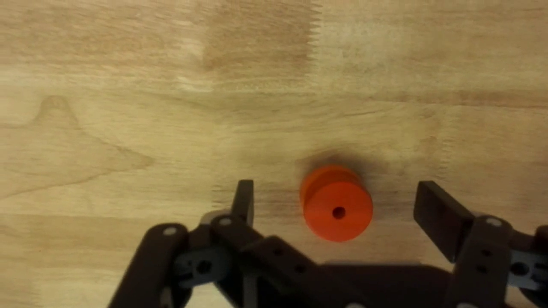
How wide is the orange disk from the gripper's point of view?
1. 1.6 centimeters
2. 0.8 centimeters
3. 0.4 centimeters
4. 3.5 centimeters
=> 4
